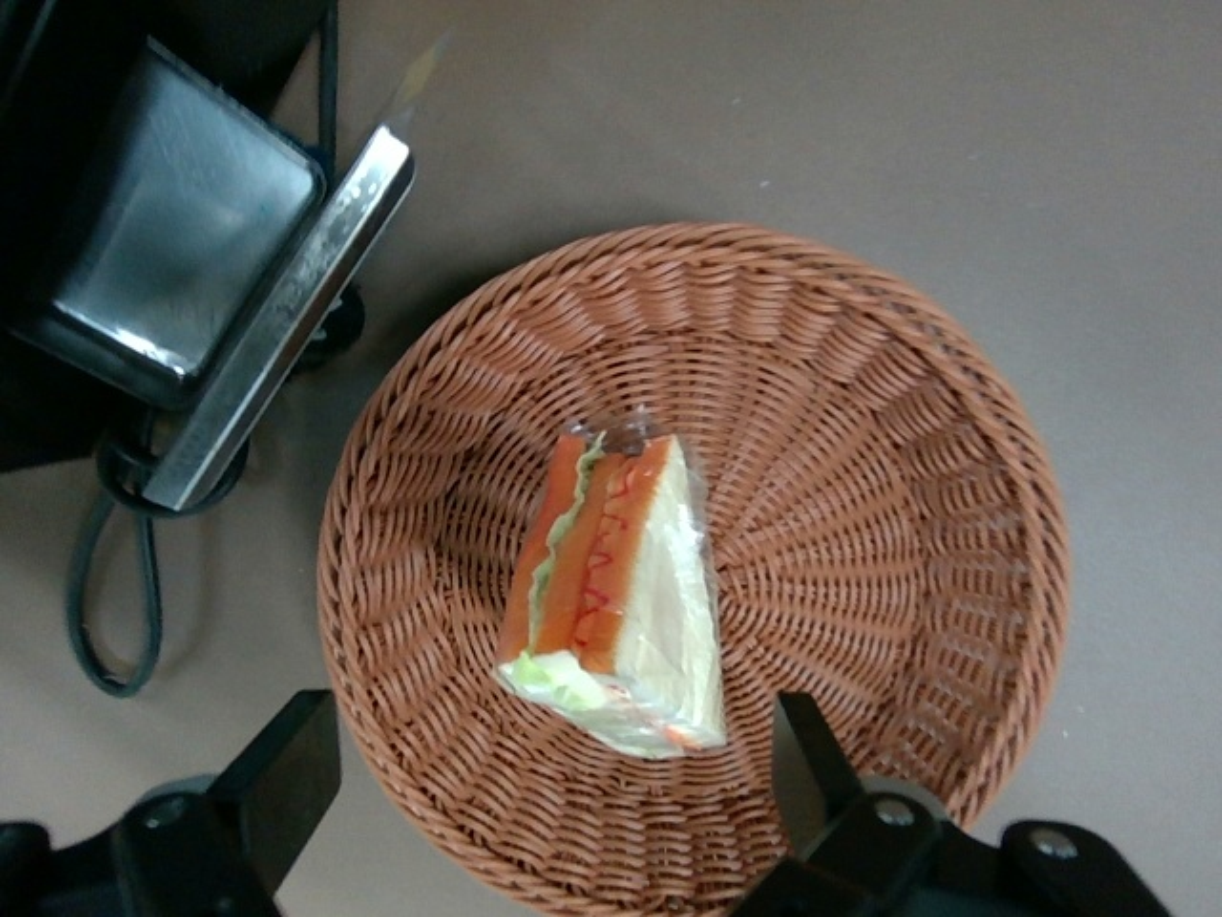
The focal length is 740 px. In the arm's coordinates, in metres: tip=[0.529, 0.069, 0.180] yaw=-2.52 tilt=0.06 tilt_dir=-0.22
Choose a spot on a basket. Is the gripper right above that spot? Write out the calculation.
Basket: pixel (879, 497)
Spot straight below the gripper: (580, 626)
Offset right in the image ≈ 0.120 m
Offset up in the image ≈ 0.018 m
Image right, in the arm's axes = (cos(yaw), sin(yaw)) = (cos(-2.52), sin(-2.52)) = (-0.813, -0.582)
Image up, in the arm's axes = (-sin(yaw), cos(yaw)) = (0.582, -0.813)
Move = offset right × image right + offset up × image up = 0.120 × (-0.813, -0.582) + 0.018 × (0.582, -0.813) = (-0.087, -0.084) m
Goal = tip + move = (0.529, 0.069) + (-0.087, -0.084) = (0.442, -0.015) m
Distance to move = √((-0.087)² + (-0.084)²) = 0.121 m
Lined up (within 0.02 m)? 0.121 ≥ 0.02, so no
